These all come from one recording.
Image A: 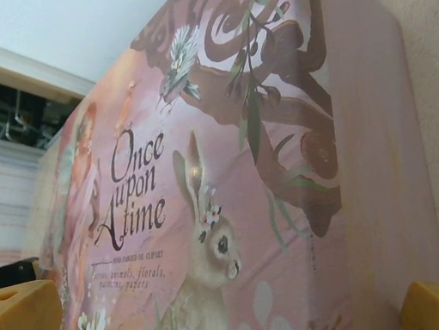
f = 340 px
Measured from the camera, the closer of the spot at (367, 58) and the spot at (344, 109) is the spot at (344, 109).
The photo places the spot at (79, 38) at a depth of 496 mm.
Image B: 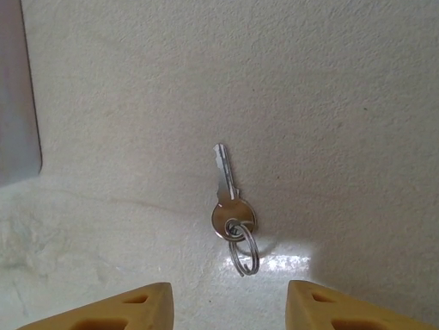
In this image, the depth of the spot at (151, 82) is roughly 108 mm.
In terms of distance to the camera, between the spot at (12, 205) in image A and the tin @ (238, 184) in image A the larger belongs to the spot at (12, 205) in image A.
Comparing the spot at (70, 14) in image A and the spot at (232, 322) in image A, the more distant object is the spot at (70, 14) in image A.
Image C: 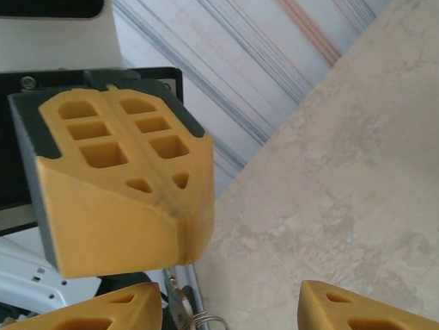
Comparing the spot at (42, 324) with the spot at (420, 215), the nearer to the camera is the spot at (42, 324).
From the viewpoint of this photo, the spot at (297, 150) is 554 mm away.
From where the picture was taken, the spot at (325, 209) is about 413 mm away.
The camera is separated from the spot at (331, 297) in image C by 80 mm.
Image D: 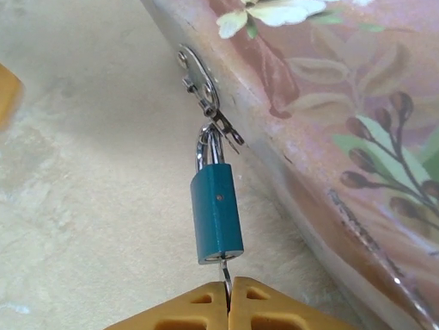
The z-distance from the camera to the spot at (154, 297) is 137 mm.
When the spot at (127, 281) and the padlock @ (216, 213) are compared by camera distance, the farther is the spot at (127, 281).
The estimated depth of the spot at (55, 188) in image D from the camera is 185 mm.
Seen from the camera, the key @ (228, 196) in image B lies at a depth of 103 mm.
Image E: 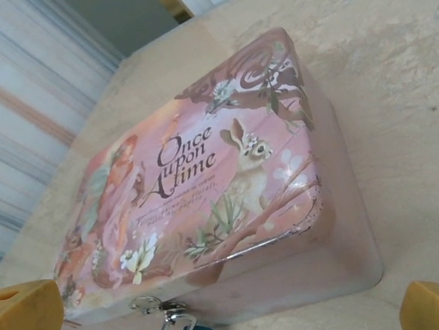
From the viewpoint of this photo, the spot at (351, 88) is 290 mm away.
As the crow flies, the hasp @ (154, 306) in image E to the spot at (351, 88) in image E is 235 mm.
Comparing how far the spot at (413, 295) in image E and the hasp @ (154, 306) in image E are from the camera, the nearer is the spot at (413, 295) in image E.
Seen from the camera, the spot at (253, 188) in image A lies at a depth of 84 mm.
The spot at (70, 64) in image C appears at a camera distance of 125 mm.
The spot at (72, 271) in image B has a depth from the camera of 162 mm.
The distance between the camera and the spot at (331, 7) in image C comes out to 671 mm.
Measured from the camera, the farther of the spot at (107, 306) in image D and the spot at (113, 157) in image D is the spot at (113, 157) in image D.
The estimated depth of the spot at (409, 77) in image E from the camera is 256 mm.
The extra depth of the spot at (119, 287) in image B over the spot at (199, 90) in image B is 47 mm.
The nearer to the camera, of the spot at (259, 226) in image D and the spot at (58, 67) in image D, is the spot at (259, 226) in image D.
